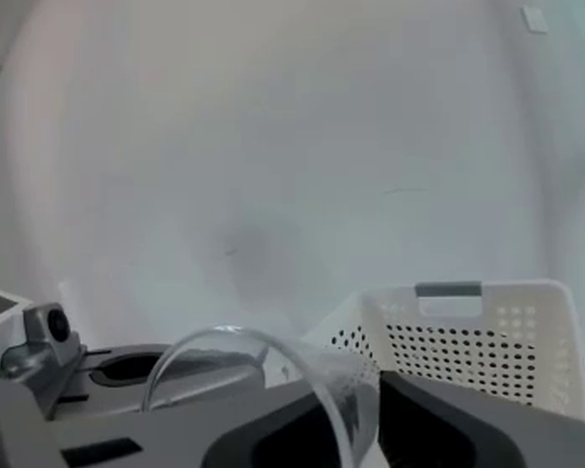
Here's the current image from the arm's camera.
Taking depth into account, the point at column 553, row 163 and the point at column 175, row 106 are 1.049 m apart.
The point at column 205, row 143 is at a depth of 0.615 m.
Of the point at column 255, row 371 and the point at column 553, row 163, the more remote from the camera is the point at column 553, row 163.
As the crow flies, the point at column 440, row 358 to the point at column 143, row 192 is 0.741 m.
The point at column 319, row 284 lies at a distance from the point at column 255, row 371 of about 0.503 m.
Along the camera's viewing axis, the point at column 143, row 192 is 0.656 m out.
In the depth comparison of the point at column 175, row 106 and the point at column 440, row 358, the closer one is the point at column 440, row 358.
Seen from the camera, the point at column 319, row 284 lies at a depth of 0.626 m.
